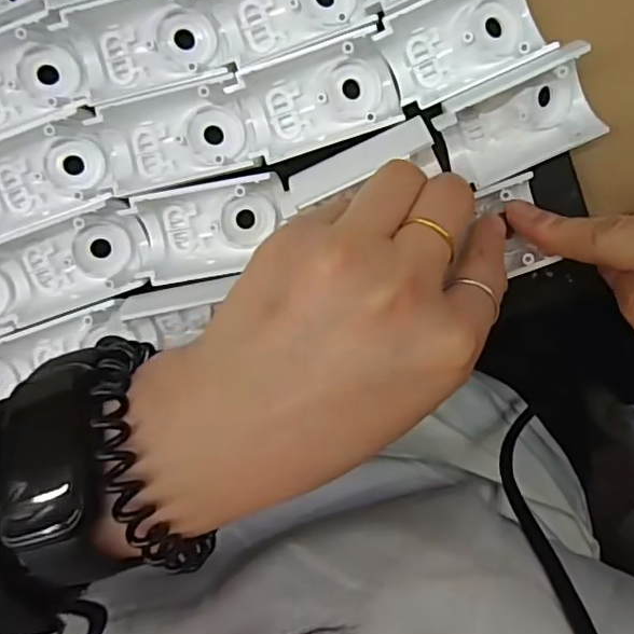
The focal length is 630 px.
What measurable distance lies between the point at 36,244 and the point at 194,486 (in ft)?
0.441

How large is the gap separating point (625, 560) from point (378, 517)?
0.969 feet

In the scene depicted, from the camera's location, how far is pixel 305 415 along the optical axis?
174 mm

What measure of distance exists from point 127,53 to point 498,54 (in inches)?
5.54

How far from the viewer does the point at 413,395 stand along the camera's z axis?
0.169 meters

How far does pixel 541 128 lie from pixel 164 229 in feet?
0.497

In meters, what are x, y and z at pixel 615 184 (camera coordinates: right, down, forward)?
(0.127, -0.056, 0.248)

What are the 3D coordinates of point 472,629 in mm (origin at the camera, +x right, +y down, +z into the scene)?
(48, 92, 196)

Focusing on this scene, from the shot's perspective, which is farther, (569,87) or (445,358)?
(569,87)

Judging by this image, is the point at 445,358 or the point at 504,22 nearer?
the point at 445,358

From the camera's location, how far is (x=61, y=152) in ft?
0.819

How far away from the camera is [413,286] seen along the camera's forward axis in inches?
6.40

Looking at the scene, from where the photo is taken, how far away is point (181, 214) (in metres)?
0.254

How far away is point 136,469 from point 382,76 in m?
0.158

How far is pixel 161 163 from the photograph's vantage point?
0.249 metres

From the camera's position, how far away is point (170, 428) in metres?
0.179

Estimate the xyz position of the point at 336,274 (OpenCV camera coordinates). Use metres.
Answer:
(0.006, -0.012, 0.164)

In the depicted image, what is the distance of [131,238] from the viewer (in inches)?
10.24

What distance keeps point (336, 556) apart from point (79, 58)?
0.672ft

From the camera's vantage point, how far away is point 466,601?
0.200 m
